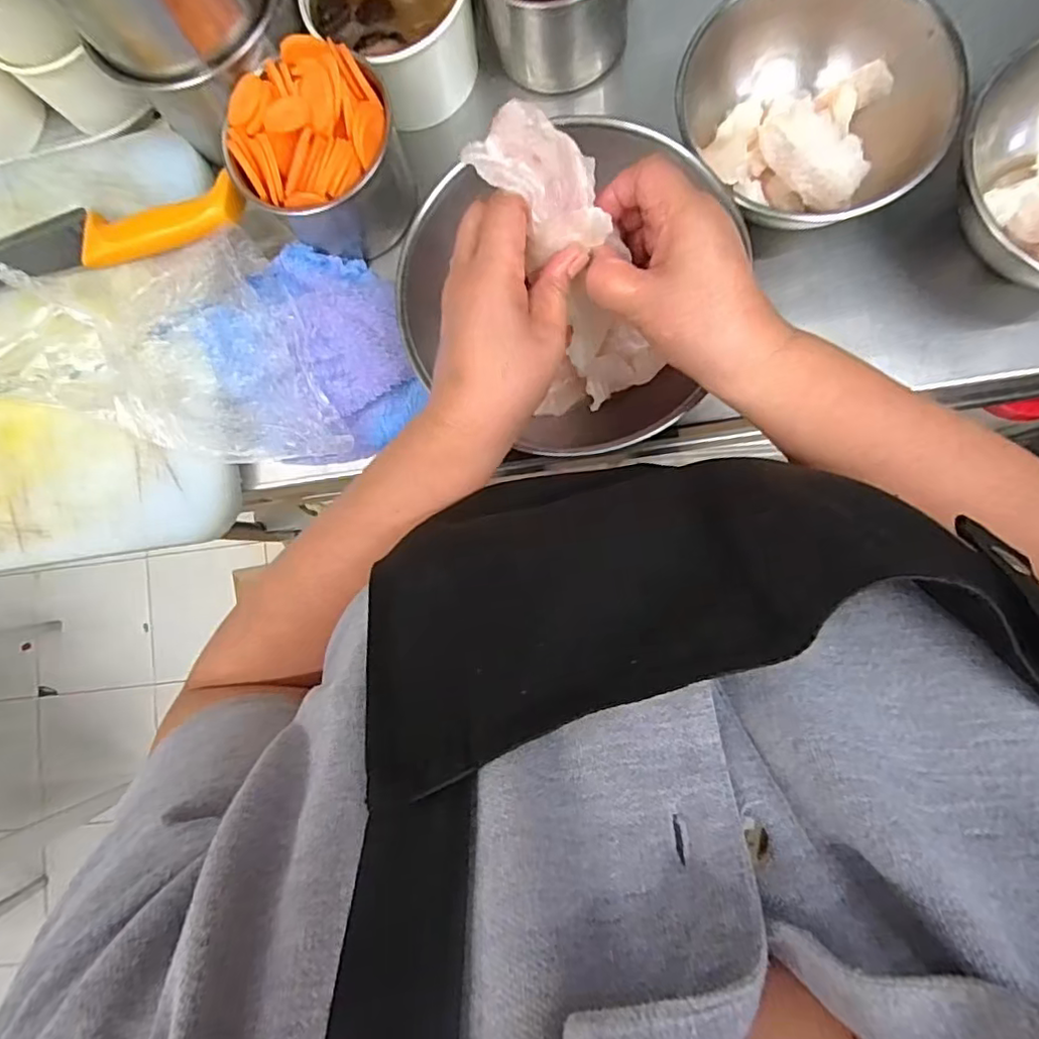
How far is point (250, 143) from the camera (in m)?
0.378
